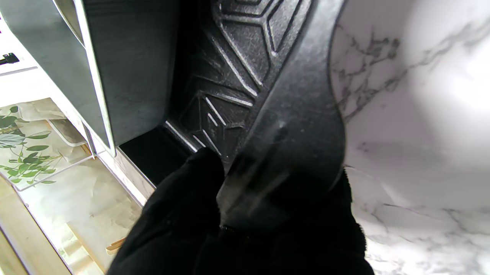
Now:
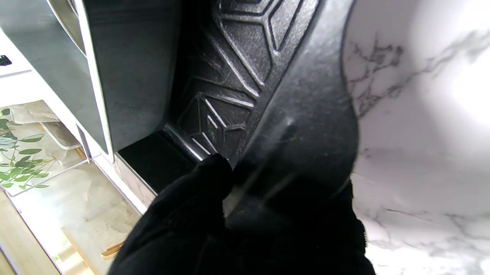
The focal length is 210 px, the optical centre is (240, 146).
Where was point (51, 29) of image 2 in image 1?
[56, 27]
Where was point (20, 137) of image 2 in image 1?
[28, 134]
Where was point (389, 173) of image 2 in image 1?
[387, 167]
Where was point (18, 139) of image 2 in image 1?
[26, 136]
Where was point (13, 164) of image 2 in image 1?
[21, 160]
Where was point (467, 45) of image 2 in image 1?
[464, 37]
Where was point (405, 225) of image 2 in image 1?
[402, 220]
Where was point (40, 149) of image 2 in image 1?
[47, 146]
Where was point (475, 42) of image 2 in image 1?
[471, 33]
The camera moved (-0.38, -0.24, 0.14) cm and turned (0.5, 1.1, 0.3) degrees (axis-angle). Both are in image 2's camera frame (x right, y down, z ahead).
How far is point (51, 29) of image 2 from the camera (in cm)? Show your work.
In image 1: (56, 27)
Lens distortion: small
Without the rotation = (56, 27) rotated by (-0.5, -1.1, -0.3) degrees = (49, 28)
Shift in x = 49 - 51 = -2 px, too small to triangulate
Depth ≈ 26.0 cm
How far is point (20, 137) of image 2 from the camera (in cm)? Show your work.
In image 1: (28, 134)
Lens distortion: small
Without the rotation = (28, 134) rotated by (-0.5, -1.1, -0.3) degrees = (20, 137)
Shift in x = 20 - 20 = 0 px, too small to triangulate
Depth ≈ 74.6 cm
